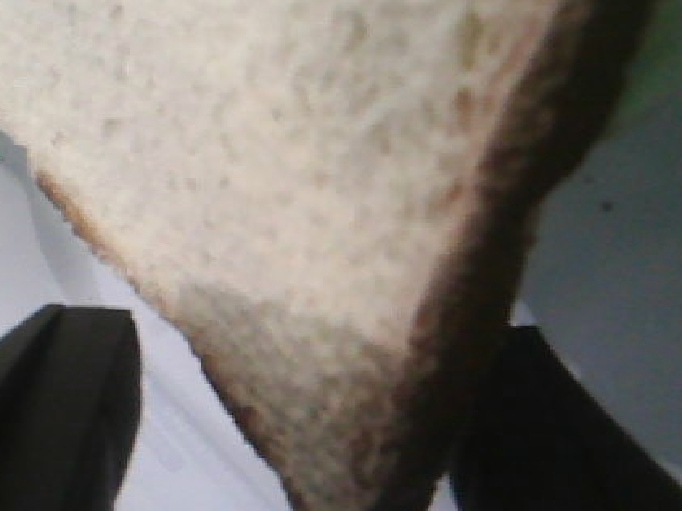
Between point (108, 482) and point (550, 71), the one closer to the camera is point (550, 71).
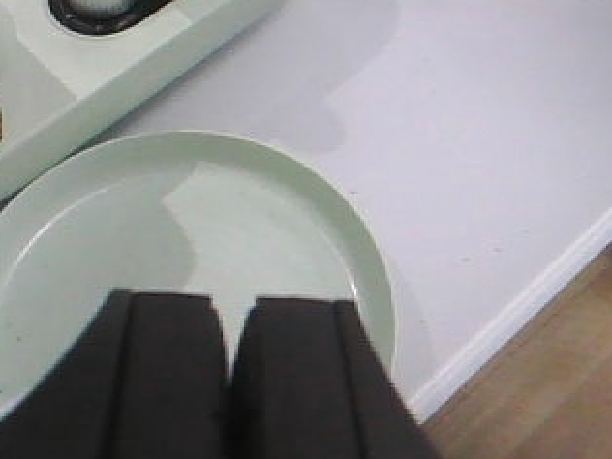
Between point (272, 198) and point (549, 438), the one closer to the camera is point (272, 198).
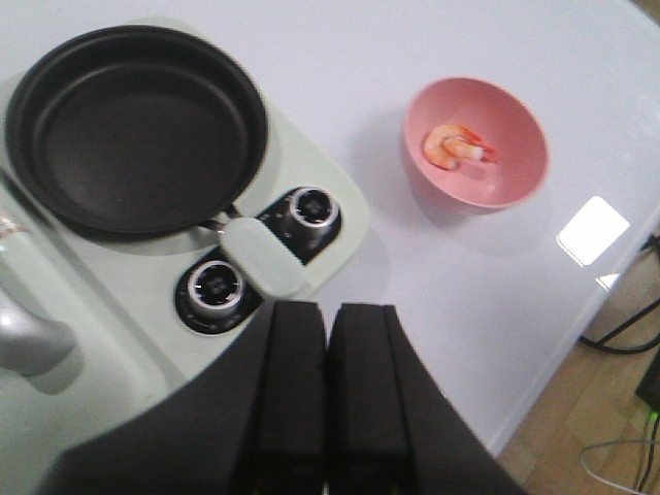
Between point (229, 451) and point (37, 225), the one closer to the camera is point (229, 451).
